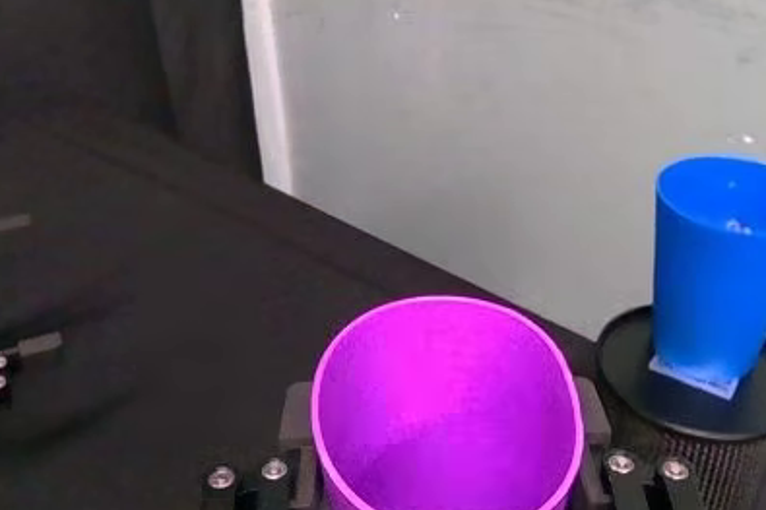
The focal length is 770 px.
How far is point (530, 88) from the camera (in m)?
0.785
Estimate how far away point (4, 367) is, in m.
0.341
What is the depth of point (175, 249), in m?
0.594
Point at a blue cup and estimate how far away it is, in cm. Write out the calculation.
Position in the image: (710, 299)
Edge pixels: (735, 379), (740, 160)
Apparent size = √((740 - 735)² + (379 - 160)²) = 219 px
True size ≈ 9.4 cm
Distance from the camera = focal length · true size / apparent size = 770 · 9.4 / 219 = 33.1 cm
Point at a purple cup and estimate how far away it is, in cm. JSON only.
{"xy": [448, 431], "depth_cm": 17.4}
